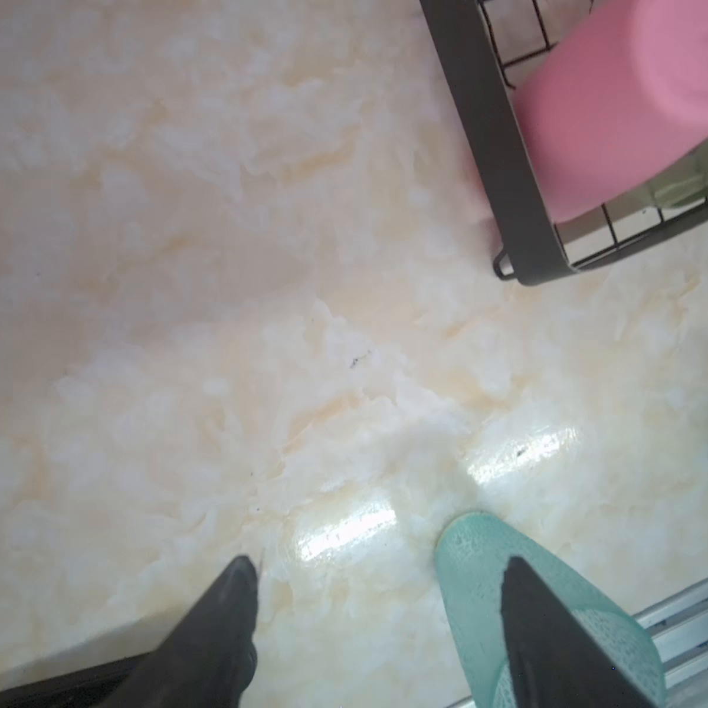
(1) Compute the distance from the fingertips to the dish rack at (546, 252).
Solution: The gap between the jaw tips and the dish rack at (546, 252) is about 17.3 centimetres.
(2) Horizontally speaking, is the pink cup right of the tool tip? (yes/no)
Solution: Yes.
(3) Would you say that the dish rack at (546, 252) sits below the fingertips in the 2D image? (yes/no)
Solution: No.
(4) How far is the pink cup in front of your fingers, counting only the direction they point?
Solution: For the fingertips to be even with the pink cup, the arm must advance 10.5 centimetres.
